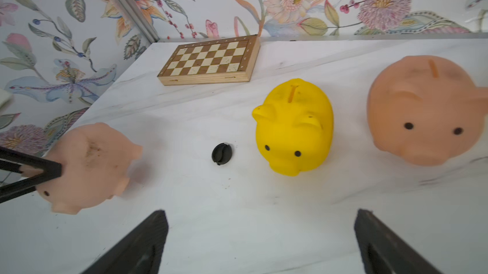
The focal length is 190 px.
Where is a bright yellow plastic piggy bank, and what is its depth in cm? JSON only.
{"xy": [294, 126], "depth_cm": 21.1}
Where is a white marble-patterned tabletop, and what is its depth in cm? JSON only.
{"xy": [259, 252], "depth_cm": 23.7}
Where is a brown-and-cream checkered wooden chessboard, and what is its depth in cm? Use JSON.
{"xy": [210, 62], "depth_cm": 45.6}
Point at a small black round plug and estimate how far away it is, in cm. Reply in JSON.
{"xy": [221, 154], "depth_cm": 32.8}
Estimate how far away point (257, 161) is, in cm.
30.9
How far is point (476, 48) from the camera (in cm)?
31.8
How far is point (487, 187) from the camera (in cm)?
21.5
